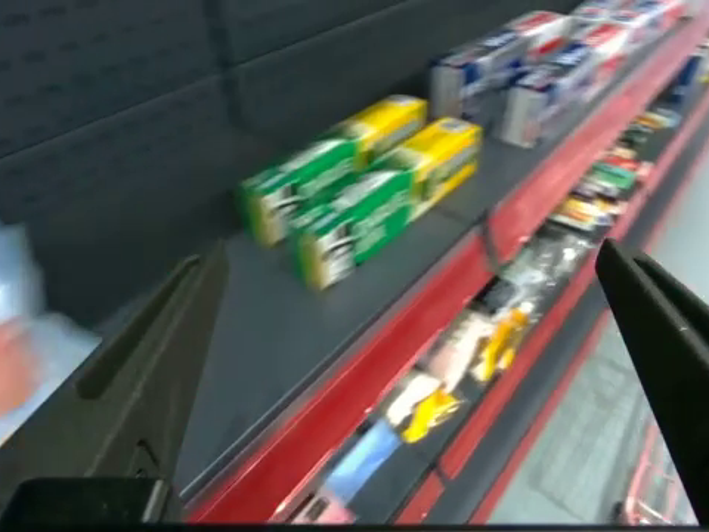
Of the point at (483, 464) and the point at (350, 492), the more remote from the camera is the point at (483, 464).
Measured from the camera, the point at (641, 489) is 1119 millimetres away.
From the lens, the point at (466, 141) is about 399 millimetres away.
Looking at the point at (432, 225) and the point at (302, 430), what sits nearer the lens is the point at (302, 430).
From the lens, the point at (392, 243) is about 375 millimetres away.
